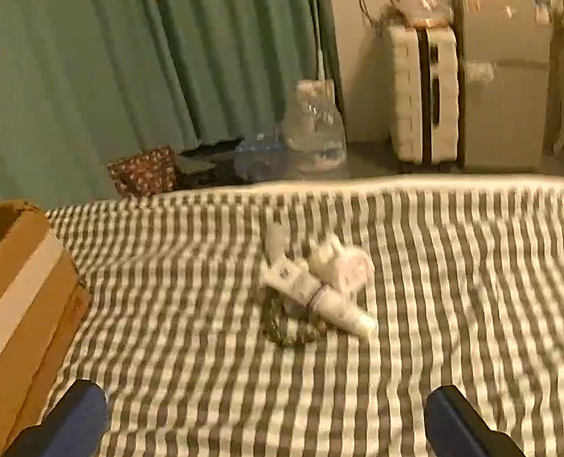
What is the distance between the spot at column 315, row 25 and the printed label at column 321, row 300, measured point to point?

170.5 cm.

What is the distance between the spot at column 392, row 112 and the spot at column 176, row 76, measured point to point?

106.1 cm.

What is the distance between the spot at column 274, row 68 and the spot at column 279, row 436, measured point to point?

184.9 cm.

